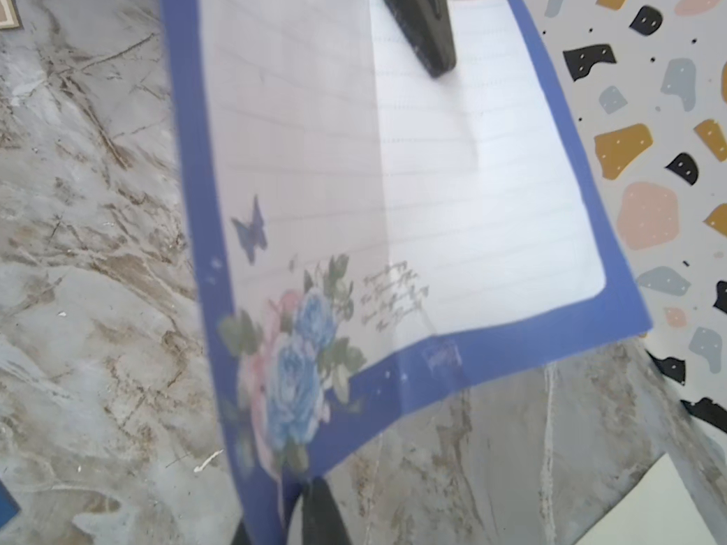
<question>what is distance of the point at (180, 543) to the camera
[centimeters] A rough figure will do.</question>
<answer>23 centimeters.</answer>
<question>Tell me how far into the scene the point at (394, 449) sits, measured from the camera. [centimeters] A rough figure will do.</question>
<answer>32 centimeters.</answer>
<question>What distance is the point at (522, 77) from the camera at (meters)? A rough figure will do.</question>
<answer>0.16 meters.</answer>
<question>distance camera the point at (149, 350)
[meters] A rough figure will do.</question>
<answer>0.26 meters.</answer>
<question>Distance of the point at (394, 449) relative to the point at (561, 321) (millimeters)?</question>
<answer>197 millimeters.</answer>
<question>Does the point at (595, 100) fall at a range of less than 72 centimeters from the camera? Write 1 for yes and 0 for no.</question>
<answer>1</answer>
